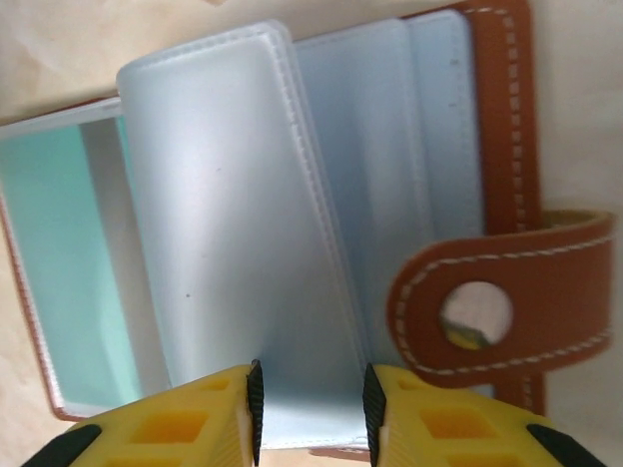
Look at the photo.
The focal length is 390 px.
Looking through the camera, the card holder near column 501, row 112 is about 2.9 in away.
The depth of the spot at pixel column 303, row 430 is 3.8 in.
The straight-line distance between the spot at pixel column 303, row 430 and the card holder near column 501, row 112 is 3.3 in.
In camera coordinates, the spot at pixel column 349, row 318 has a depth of 3.4 in.
